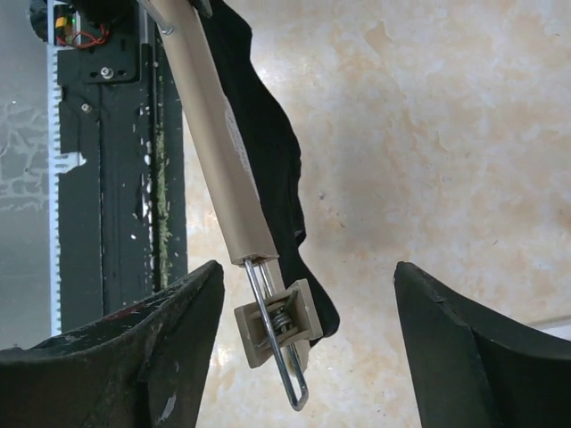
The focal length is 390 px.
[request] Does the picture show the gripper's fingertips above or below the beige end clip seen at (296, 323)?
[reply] In the picture, the gripper's fingertips are above the beige end clip seen at (296, 323).
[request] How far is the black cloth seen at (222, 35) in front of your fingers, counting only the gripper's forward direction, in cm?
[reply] Roughly 12.1 centimeters ahead of the tips.
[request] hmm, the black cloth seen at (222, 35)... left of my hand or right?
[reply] Left, judging by the image.
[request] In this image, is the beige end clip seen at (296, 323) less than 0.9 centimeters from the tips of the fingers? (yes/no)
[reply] no
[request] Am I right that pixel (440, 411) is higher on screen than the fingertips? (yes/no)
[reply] No.
